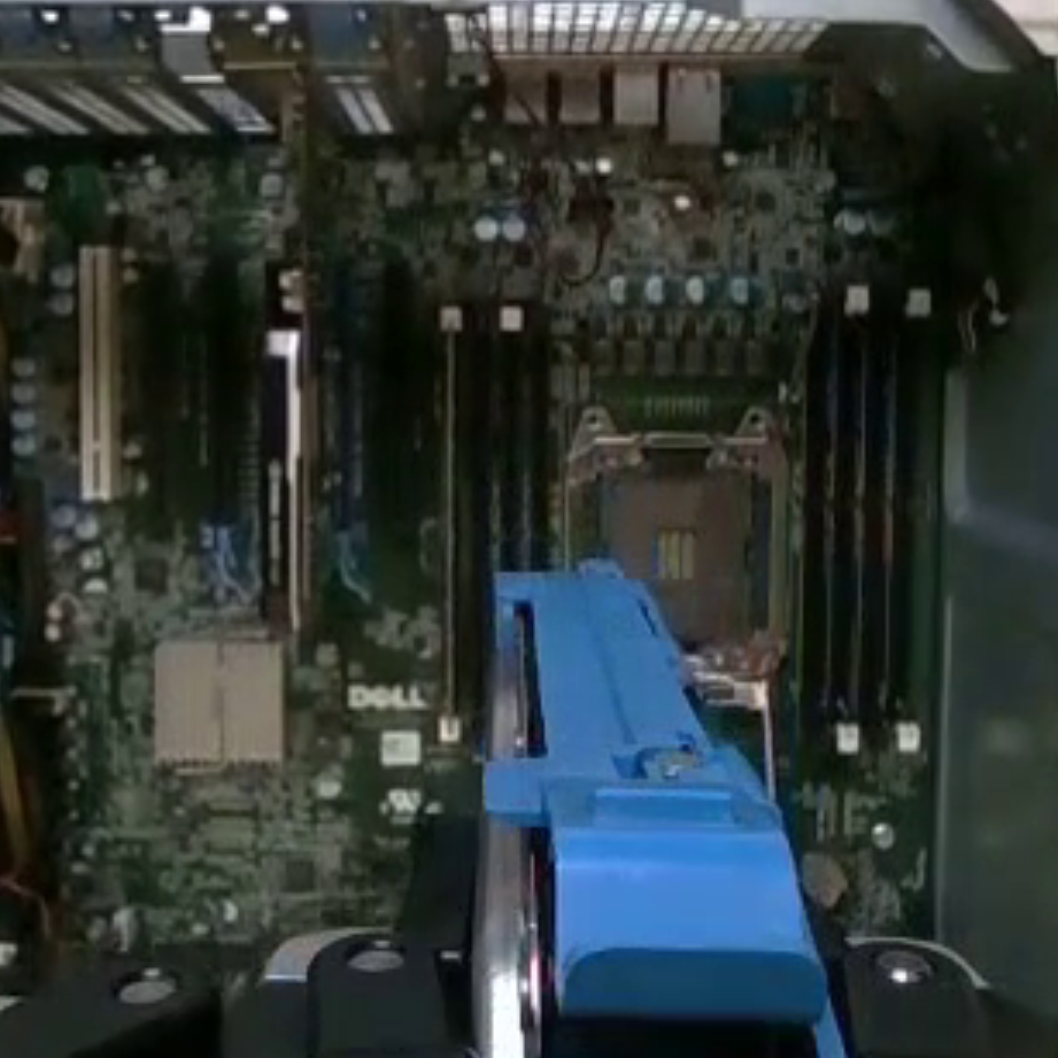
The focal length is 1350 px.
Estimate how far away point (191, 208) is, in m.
0.465
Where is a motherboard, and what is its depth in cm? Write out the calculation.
Position in the image: (205, 294)
Edges: (40, 557), (931, 501)
Span in the image = √((931 - 40)² + (557 - 501)²) = 893 px
Real span ≈ 31.0 cm
Depth = focal length · real span / span in the image = 1350 · 31.0 / 893 = 46.9 cm
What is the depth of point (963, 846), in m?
0.448
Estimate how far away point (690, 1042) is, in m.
0.097
